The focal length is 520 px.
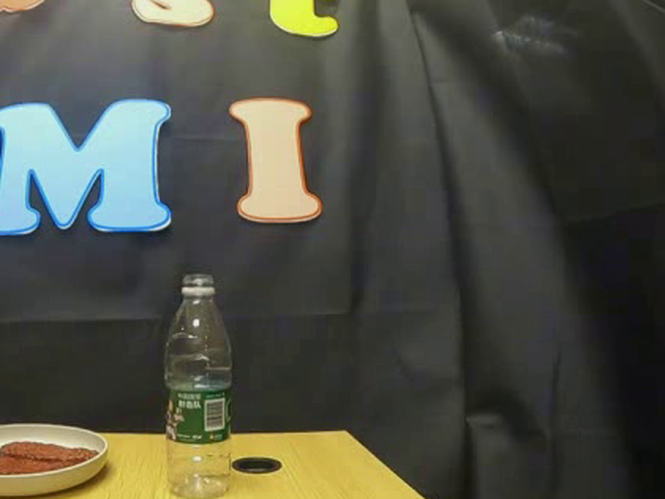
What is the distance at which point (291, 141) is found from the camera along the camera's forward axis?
1018 mm

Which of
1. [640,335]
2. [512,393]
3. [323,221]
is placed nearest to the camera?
[640,335]

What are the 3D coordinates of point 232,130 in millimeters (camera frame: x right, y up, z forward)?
(-182, 274, 987)

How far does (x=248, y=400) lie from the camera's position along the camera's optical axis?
86.4 cm

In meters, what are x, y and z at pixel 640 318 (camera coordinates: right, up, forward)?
(0.473, -0.086, 0.680)

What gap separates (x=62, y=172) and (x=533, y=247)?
0.842 meters

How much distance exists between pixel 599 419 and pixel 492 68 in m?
0.745

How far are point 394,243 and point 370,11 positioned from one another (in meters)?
0.689

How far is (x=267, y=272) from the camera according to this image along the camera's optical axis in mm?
936

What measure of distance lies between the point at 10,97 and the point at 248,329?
2.330ft

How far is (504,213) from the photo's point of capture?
906 mm

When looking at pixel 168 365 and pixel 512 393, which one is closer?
pixel 168 365

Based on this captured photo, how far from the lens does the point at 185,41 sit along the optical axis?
100.7cm

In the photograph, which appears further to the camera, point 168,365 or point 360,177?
point 360,177

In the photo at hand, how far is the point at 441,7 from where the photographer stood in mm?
1071

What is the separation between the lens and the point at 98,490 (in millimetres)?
403

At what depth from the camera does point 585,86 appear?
0.781 meters

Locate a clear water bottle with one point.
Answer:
[198, 386]
